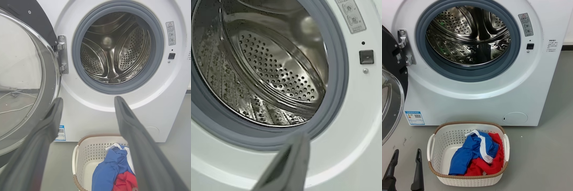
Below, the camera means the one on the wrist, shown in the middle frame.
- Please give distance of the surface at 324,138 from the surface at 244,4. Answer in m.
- Just about 0.523m.
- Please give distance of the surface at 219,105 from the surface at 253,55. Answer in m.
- Just about 0.324m.
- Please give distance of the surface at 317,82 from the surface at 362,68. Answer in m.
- Just about 0.438m.
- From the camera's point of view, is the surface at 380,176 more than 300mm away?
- yes
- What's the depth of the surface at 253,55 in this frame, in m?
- The depth is 1.002m.
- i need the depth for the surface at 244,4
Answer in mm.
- Approximately 958mm.
